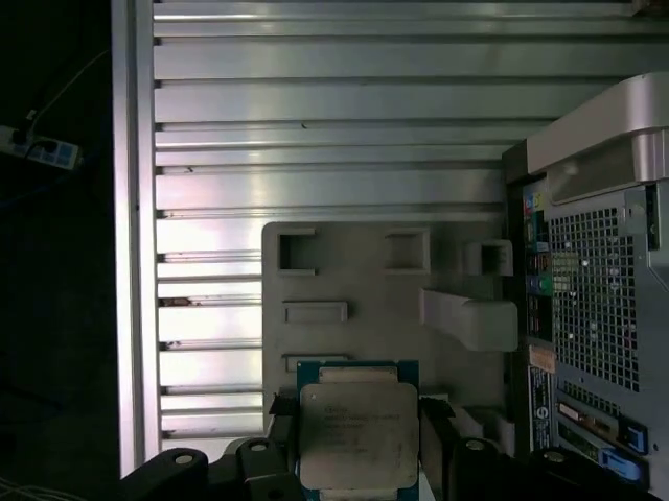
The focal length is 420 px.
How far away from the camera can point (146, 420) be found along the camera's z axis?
0.368 meters

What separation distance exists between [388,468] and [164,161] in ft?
1.074

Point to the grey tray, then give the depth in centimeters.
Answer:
[355,277], 37.1 centimeters

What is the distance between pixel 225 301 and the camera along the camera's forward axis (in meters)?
0.374

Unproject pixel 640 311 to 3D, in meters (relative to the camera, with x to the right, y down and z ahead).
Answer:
(0.176, 0.031, 0.234)

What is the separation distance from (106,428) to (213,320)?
1.055m

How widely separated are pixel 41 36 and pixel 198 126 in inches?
47.69

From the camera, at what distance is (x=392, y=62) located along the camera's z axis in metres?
0.382

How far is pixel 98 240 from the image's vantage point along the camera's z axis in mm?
1170

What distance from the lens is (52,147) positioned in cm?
115.3

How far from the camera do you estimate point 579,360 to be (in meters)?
0.291

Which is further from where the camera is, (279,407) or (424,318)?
(424,318)

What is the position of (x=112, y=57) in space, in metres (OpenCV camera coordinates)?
(-0.201, -0.181, 0.373)

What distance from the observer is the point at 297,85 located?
0.379 metres

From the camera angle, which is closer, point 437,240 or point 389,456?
point 389,456

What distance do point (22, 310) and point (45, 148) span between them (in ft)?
1.521

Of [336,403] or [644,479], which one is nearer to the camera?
[336,403]

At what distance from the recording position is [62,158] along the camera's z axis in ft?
3.785
